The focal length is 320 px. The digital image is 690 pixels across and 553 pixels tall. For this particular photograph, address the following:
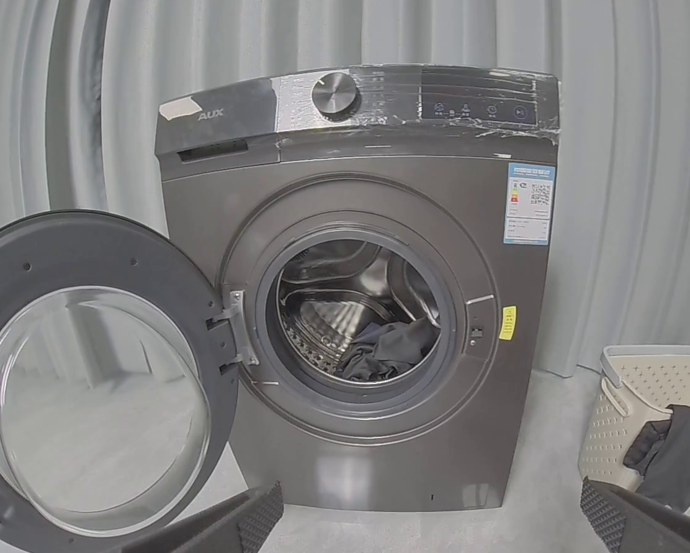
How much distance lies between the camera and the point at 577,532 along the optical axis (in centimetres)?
43.8

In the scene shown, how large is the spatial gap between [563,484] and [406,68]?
0.937 meters

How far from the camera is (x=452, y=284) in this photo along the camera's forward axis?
45.5 centimetres

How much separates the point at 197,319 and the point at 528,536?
76.9 cm

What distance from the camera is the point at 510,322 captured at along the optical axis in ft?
1.435

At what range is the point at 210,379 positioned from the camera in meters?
0.485

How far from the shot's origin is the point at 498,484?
0.530m

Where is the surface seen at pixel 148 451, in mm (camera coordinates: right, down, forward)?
(-651, 516, 888)

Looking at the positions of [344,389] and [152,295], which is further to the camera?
[344,389]

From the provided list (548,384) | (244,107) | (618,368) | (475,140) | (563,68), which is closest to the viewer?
(475,140)

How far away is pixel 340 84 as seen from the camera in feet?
1.305

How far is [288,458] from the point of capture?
2.004 ft

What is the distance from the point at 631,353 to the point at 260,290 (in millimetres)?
809

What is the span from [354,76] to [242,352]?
0.463 meters

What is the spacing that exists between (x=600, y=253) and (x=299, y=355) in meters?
1.027

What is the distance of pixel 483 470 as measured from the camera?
52.4cm

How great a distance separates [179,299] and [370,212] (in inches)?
11.55

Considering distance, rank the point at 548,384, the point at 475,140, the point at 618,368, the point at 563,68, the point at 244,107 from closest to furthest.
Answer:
1. the point at 475,140
2. the point at 244,107
3. the point at 618,368
4. the point at 563,68
5. the point at 548,384

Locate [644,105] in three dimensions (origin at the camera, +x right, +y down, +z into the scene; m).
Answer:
(0.905, -0.608, 0.698)

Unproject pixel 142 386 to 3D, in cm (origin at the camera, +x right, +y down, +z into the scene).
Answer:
(-88.3, 43.0, 126.2)

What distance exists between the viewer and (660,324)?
0.854m

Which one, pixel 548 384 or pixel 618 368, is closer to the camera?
pixel 618 368

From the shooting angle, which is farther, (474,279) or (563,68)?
(563,68)
